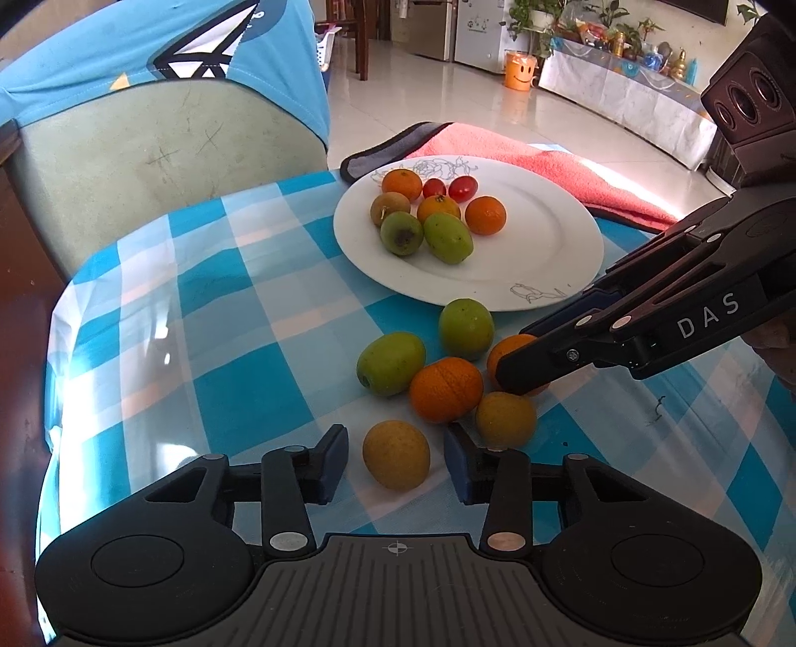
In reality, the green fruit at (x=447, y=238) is 3.5 cm wide.
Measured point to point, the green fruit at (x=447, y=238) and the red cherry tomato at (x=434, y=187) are 7.9 cm apart.
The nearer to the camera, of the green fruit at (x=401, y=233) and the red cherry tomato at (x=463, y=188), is the green fruit.
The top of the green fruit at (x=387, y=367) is 2.6 cm above the work surface.
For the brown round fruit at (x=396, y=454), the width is 2.7 cm.
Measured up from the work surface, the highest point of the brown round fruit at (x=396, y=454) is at 2.2 cm.
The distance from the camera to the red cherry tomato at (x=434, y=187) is 27.7 cm.
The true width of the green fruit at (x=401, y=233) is 2.8 cm.
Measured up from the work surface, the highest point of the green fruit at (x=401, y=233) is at 3.1 cm.
